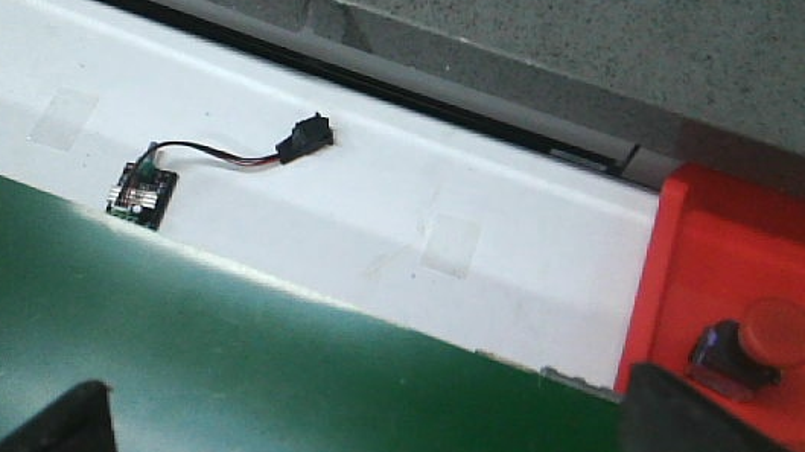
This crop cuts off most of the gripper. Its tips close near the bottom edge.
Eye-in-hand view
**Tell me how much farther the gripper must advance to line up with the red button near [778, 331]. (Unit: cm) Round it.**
about 24 centimetres

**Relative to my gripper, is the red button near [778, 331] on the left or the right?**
right

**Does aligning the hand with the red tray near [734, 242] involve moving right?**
yes

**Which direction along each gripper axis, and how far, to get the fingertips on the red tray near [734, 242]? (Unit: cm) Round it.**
right: 23 centimetres; down: 11 centimetres; forward: 35 centimetres

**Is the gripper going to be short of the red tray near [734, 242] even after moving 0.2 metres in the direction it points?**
yes

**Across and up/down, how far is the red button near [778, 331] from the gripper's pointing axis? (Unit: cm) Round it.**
right: 20 centimetres; down: 11 centimetres

